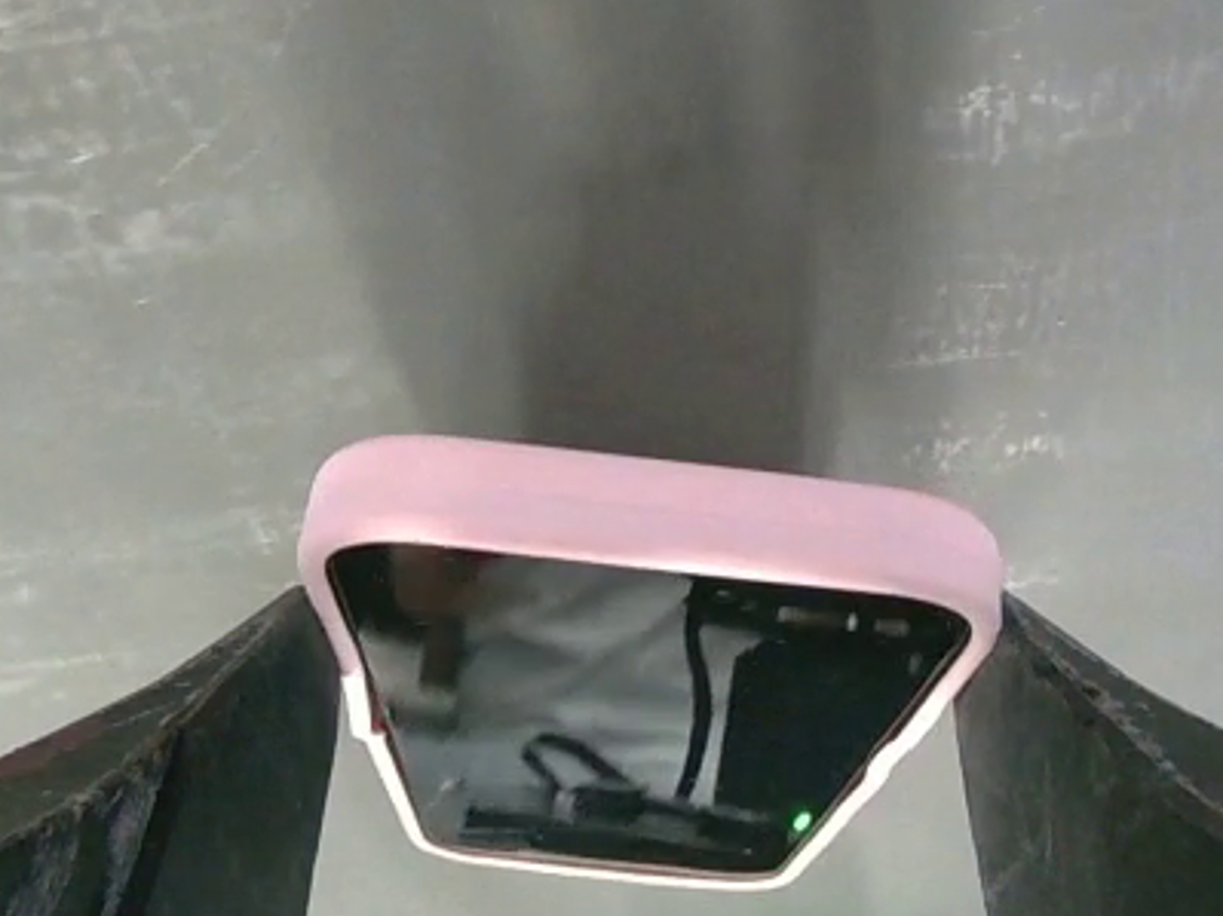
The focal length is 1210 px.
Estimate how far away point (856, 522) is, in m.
0.12
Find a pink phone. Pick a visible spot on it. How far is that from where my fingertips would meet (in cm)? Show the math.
Where the fingertips would meet: at (659, 608), depth: about 14.9 cm
Pink phone: at (645, 672), depth: about 13.9 cm
Forward = object depth - fingertip depth = 13.9 - 14.9 = -1.0 cm
Right of the fingertips: about -0.1 cm
Down from the fingertips: about 0.6 cm
Straight-line distance = sqrt(forward^2 + right^2 + down^2) = sqrt((-1.0)^2 + (-0.1)^2 + 0.6^2) = 1.2 cm
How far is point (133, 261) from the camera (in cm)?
16.0
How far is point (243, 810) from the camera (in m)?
0.10
